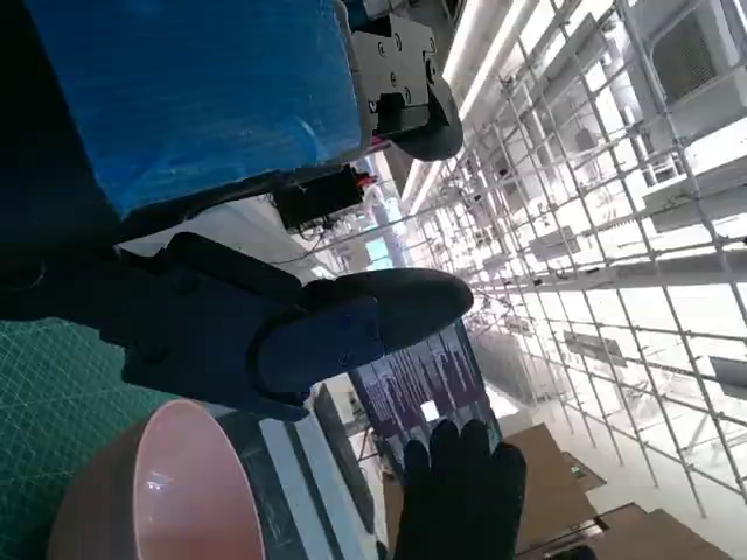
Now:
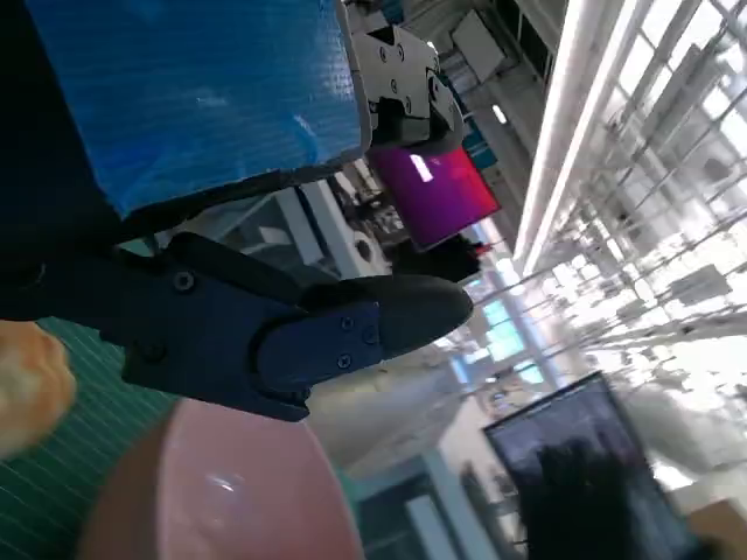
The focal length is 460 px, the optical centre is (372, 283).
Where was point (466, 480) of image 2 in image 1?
[318, 399]
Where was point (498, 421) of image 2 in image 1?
hidden
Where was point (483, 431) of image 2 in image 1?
hidden
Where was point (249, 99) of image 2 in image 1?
on the gripper
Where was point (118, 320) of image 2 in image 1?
on the gripper
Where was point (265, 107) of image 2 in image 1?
on the gripper
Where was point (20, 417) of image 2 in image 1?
out of view
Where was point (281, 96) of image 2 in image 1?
on the gripper
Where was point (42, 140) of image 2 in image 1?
on the gripper
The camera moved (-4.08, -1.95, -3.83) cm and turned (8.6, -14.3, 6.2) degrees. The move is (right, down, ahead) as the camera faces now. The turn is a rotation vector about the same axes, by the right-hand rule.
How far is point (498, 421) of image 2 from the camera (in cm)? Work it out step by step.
In image 1: hidden, so can't triangulate
Estimated depth ≈ 123.3 cm
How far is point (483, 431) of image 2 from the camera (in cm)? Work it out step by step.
In image 1: hidden, so can't triangulate
Estimated depth ≈ 124.9 cm
